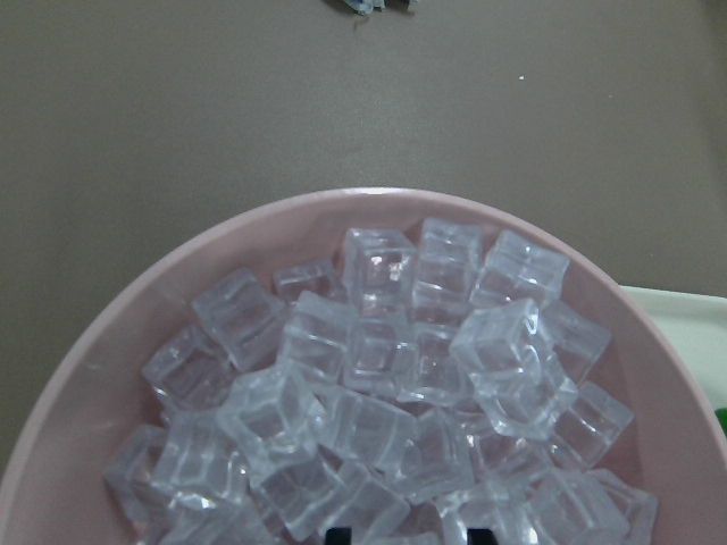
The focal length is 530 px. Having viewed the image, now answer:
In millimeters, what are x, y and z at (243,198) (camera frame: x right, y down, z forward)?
(-63, -38, 272)

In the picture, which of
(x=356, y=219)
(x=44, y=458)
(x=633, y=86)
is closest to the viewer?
(x=44, y=458)

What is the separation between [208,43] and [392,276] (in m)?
0.207

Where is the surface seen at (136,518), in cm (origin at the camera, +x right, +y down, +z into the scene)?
(-7.3, 8.0, 16.8)

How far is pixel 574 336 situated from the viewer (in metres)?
0.180

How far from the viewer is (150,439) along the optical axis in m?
0.170

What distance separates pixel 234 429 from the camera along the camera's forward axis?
151 mm

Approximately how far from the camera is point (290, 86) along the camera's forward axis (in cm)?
30.2

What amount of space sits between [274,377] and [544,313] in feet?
0.298

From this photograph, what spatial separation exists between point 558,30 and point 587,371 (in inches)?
10.83

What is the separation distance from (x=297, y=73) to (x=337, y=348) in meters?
0.200

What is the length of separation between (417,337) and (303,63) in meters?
0.204

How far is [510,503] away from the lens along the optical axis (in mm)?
173

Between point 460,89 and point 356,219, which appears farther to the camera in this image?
point 460,89

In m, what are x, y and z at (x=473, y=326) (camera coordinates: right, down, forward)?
(0.036, 0.018, 0.174)

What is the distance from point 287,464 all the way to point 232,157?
0.178 meters

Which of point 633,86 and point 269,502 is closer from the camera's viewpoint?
point 269,502

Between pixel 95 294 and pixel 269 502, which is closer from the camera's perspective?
pixel 269 502

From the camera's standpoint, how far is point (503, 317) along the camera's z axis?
169mm

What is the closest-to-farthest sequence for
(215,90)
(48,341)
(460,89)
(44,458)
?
(44,458), (48,341), (215,90), (460,89)

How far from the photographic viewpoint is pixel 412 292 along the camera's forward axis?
17.9 centimetres

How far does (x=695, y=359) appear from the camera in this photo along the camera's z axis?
0.285 metres

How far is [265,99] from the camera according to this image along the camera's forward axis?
0.296m
